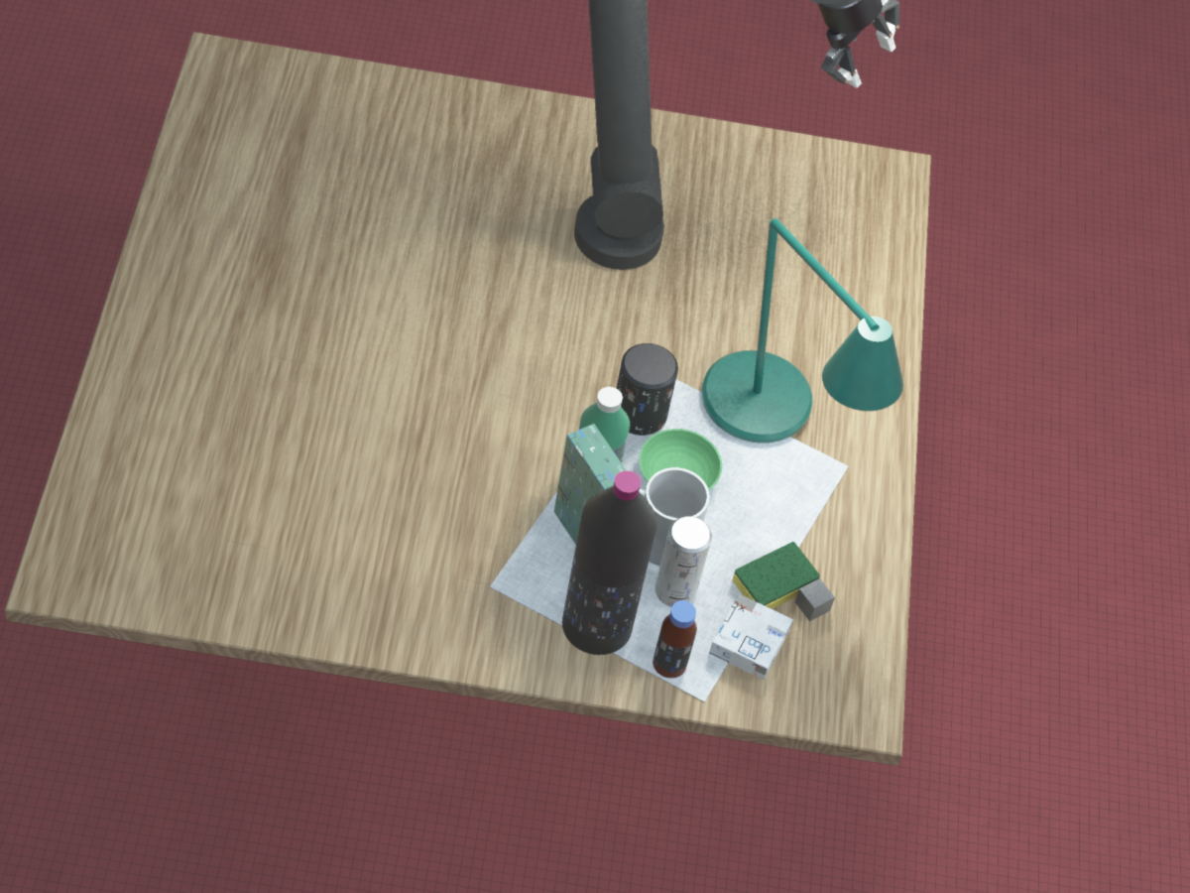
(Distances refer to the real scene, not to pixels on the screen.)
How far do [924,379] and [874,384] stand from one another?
4.085ft

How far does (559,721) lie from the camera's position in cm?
343.7

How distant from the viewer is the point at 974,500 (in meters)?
3.762

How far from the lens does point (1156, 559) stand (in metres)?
3.733

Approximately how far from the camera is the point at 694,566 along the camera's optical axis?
276.2 centimetres

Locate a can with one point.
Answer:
(647, 386)

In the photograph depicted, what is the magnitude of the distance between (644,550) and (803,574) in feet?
1.047

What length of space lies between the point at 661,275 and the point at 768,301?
10.86 inches

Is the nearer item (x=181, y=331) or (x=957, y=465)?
(x=181, y=331)

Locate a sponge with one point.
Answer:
(775,575)

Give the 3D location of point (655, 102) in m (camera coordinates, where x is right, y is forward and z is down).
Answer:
(0.113, 4.211, -0.635)

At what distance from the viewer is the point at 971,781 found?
11.334 ft

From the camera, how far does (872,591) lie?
2.891 meters

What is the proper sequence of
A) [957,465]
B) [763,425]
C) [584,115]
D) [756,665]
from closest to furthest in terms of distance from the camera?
1. [756,665]
2. [763,425]
3. [584,115]
4. [957,465]

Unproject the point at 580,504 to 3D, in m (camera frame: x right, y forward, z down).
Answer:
(-0.018, 2.814, 0.072)

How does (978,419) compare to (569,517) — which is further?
(978,419)

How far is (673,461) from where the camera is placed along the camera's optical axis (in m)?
2.967

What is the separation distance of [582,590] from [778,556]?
1.004 feet

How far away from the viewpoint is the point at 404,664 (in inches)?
108.49
